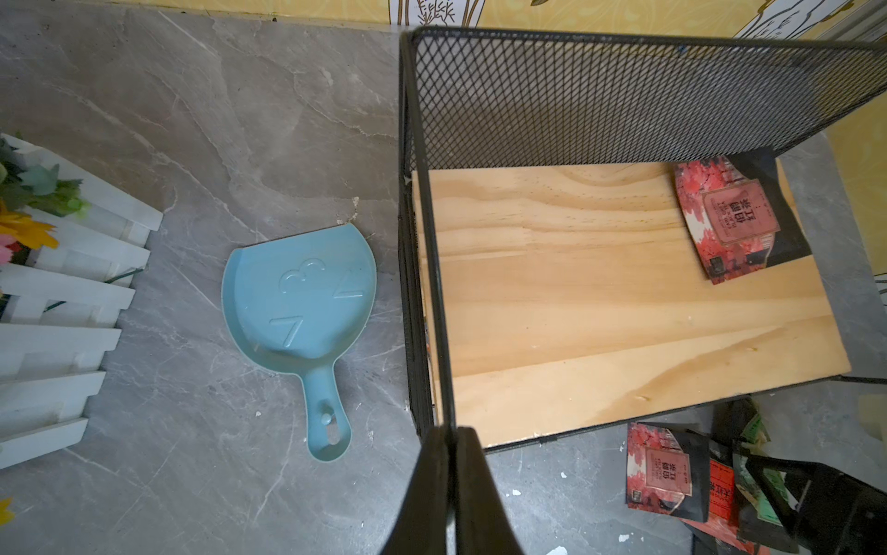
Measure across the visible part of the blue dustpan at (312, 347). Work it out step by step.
Real span ≈ 20.5 cm
Edge pixels: (287, 237), (337, 457)
Apparent span = √((337 - 287)² + (457 - 237)²) = 226 px
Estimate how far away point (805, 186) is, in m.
0.45
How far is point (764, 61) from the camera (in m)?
0.16
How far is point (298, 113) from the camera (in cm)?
35.6
